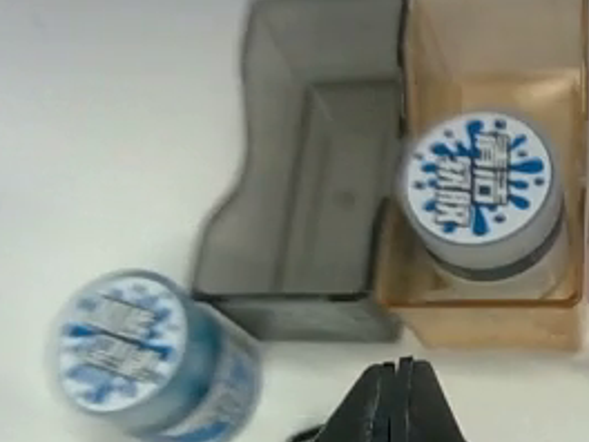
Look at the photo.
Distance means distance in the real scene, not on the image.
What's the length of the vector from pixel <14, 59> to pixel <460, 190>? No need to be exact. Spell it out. thirty-five centimetres
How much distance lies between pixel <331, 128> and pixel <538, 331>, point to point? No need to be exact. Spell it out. seventeen centimetres
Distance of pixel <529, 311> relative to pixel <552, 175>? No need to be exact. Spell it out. five centimetres
